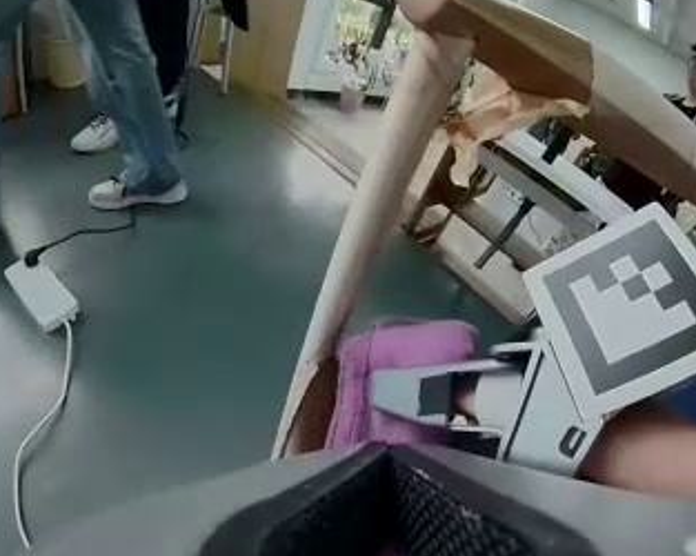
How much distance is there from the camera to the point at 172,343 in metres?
0.646

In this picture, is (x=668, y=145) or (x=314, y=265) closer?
(x=668, y=145)

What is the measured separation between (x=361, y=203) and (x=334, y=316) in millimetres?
91

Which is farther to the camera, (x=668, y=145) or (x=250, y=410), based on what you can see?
(x=250, y=410)

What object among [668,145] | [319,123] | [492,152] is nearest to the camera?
[668,145]

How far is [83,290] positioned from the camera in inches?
26.07

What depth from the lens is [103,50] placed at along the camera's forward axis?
0.597m

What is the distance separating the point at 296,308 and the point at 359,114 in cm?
261.9

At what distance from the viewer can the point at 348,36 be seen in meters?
2.895

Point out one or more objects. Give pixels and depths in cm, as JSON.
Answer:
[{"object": "cloth", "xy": [359, 412], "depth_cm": 20.2}]

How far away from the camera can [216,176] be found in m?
1.120

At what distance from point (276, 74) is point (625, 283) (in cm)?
293.0

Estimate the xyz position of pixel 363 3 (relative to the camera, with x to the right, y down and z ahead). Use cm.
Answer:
(9.9, -264.1, 271.3)

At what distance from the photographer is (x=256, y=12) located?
77.95 inches

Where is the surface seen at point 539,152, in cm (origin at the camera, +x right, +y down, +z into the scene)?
(57.6, -38.8, 89.5)

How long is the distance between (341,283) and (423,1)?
160 mm

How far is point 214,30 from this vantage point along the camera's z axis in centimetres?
181.8

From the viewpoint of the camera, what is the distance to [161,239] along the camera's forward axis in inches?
33.04
